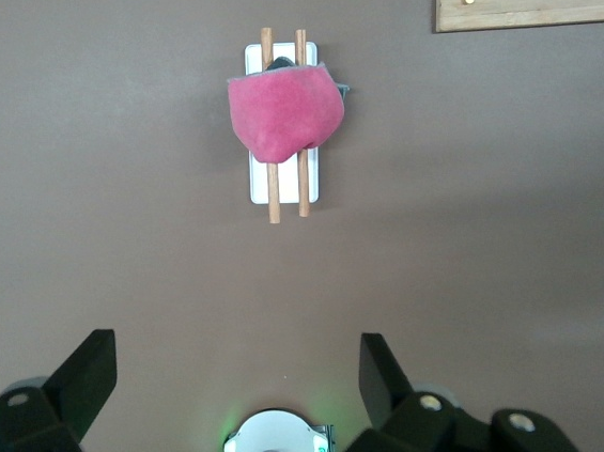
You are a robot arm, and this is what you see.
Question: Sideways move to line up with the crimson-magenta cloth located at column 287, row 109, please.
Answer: 3.6 centimeters to the right

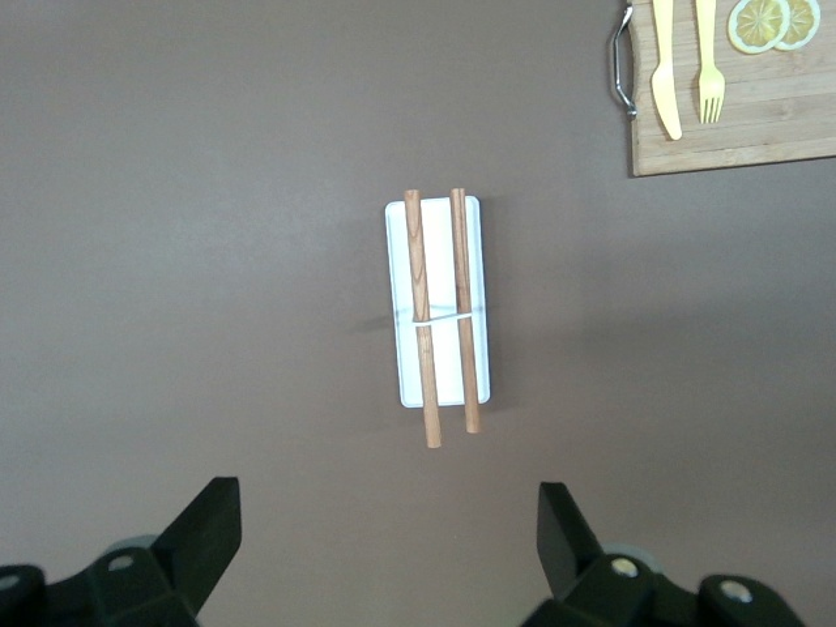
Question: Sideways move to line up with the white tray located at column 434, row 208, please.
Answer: 2.3 centimeters to the right

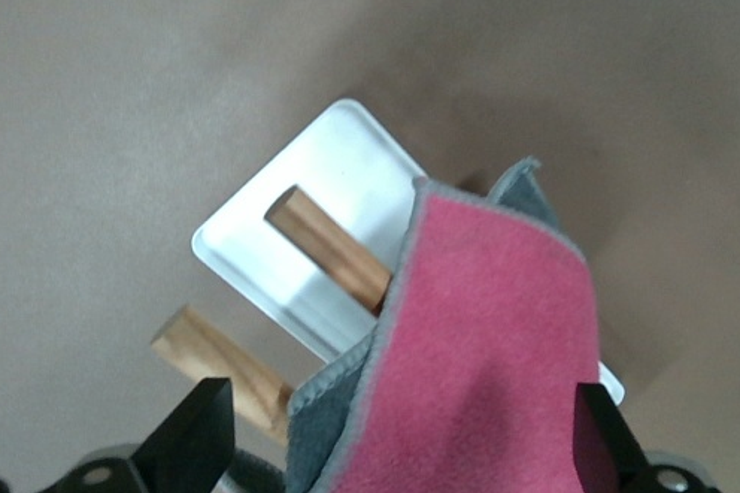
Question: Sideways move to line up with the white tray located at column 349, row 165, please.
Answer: 3.3 centimeters to the left

